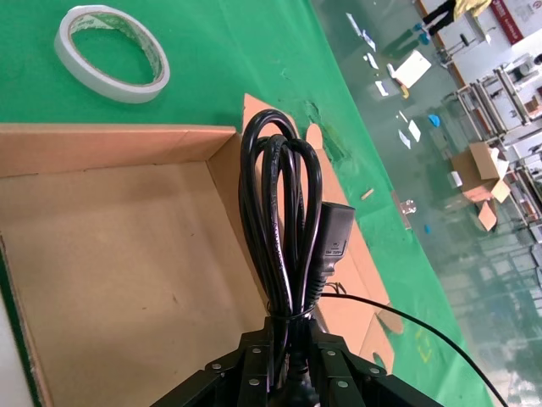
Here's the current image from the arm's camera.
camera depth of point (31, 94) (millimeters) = 235
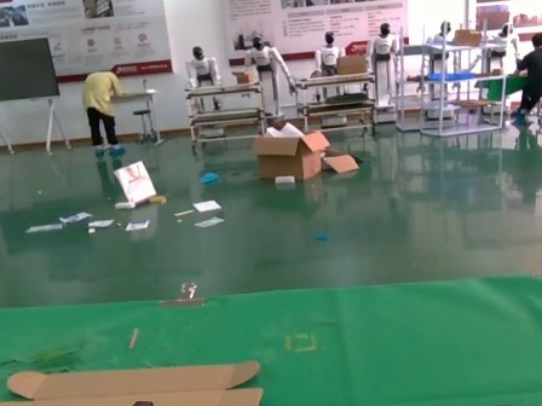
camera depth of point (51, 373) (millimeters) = 611
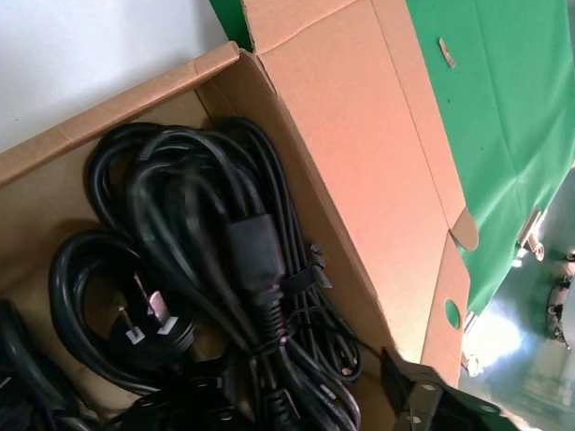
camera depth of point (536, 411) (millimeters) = 2735
